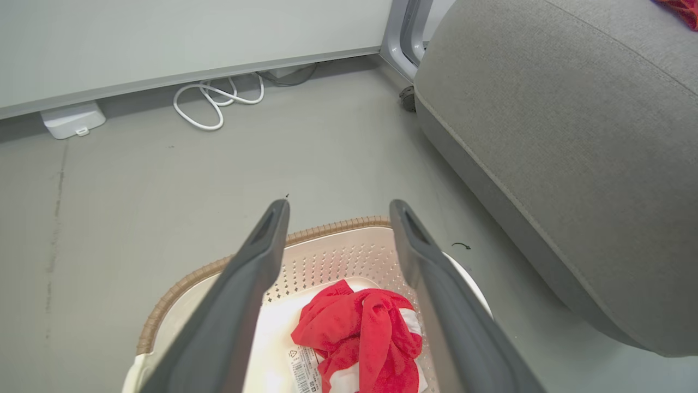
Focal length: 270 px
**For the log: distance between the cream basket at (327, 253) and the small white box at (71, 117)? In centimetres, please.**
My estimate is 56.3 centimetres.

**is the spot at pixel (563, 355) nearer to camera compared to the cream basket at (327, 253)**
nope

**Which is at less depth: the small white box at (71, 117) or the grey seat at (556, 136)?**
Going with the grey seat.

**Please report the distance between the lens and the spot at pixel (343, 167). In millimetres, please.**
It's about 541 millimetres away.

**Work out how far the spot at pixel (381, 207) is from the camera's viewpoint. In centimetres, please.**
Roughly 49.9 centimetres from the viewpoint.

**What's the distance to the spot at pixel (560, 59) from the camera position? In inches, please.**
Its depth is about 11.8 inches.

